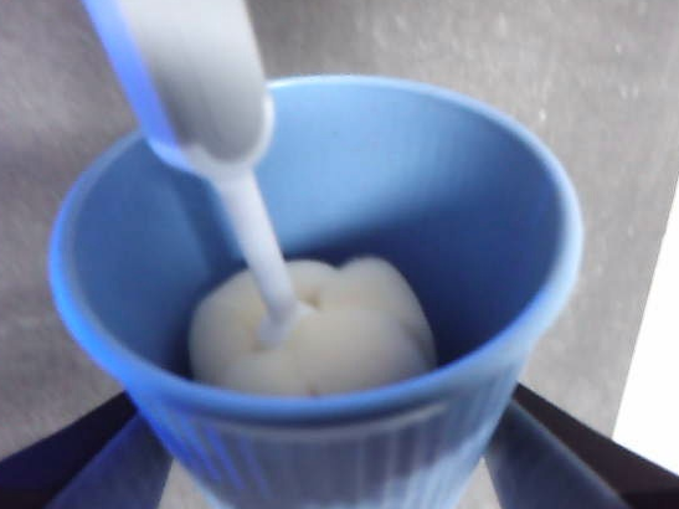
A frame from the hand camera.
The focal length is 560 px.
Estimate the distance that separates the spot at pixel (x=385, y=495) and the cup at (x=345, y=451). (in centimeters) Answer: 1.6 cm.
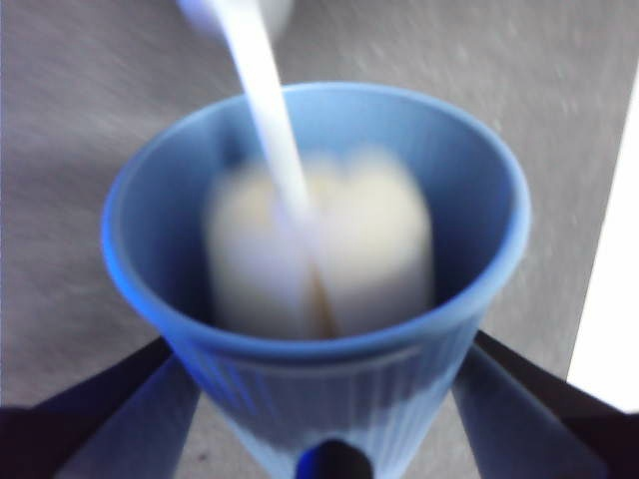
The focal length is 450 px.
Estimate the distance that separates the spot at pixel (x=246, y=149) and the cup at (x=479, y=170). (in centimeters) Answer: 5.6 cm.
